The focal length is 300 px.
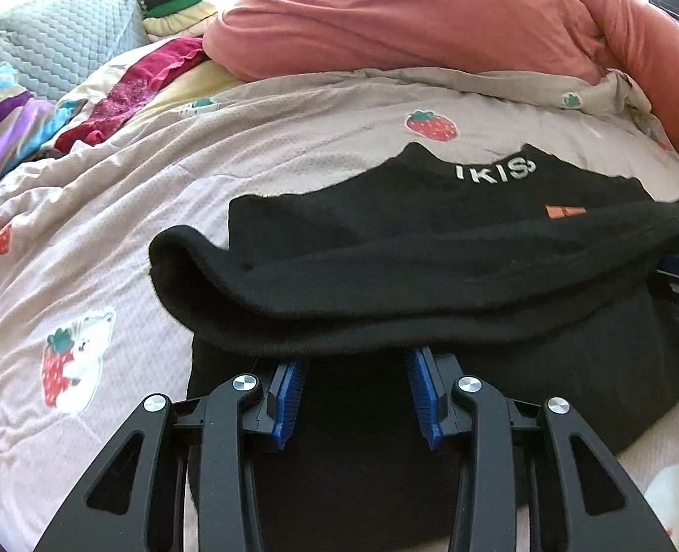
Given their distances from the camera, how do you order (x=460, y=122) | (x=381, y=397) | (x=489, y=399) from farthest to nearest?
(x=460, y=122)
(x=381, y=397)
(x=489, y=399)

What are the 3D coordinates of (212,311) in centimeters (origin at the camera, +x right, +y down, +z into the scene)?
(-4.5, 1.3, 10.0)

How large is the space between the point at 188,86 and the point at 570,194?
68.3cm

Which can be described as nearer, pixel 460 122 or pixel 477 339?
pixel 477 339

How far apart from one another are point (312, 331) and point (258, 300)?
2.0cm

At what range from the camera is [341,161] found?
0.864 feet

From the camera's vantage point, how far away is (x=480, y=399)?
0.210 ft

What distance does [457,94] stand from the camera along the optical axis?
0.353 m

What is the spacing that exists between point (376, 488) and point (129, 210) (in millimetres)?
297

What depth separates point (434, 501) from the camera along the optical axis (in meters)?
0.089

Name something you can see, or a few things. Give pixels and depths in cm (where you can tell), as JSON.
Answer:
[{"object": "black sweater", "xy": [454, 214], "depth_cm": 20.5}, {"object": "grey quilted pillow", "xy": [60, 37]}, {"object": "strawberry-print quilt", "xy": [256, 135], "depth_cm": 30.0}, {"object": "bulky pink duvet", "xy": [430, 12], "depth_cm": 28.7}]

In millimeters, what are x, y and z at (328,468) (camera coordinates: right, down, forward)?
(-5, 77, 104)

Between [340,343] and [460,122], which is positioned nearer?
[340,343]

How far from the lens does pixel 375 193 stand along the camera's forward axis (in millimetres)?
219

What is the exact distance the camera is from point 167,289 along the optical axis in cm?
10.0

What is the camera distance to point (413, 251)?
14.0 cm

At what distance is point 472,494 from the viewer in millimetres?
43

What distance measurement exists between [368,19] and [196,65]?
0.613 m
